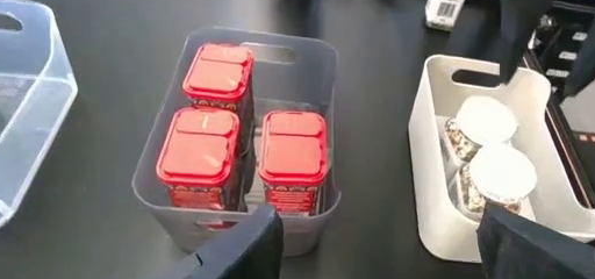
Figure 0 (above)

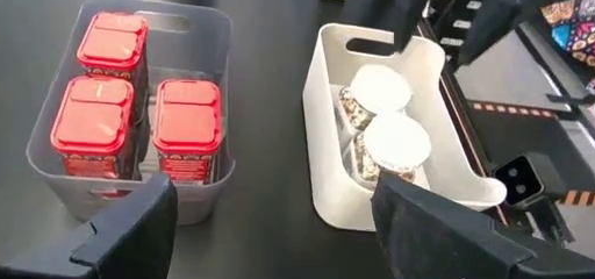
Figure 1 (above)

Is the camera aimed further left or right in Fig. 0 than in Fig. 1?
left

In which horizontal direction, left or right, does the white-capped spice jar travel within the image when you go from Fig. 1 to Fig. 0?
right

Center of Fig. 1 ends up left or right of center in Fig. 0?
right

